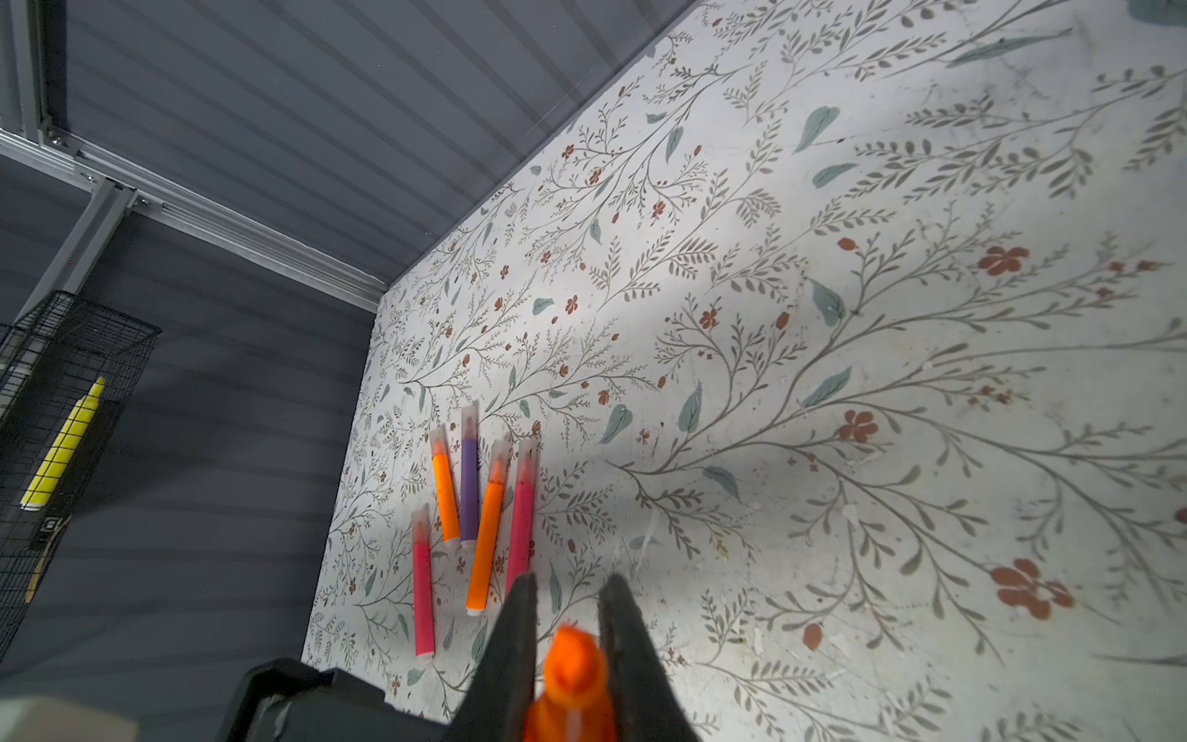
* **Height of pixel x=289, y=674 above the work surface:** 0.18 metres
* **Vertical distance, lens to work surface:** 0.24 metres
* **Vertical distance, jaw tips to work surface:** 0.16 metres
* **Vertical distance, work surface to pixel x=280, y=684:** 0.18 metres
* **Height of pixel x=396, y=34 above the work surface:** 0.18 metres
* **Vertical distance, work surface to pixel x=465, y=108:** 0.08 metres
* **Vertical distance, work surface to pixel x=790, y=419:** 0.00 metres
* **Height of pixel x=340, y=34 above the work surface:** 0.22 metres
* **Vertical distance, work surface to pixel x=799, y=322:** 0.00 metres
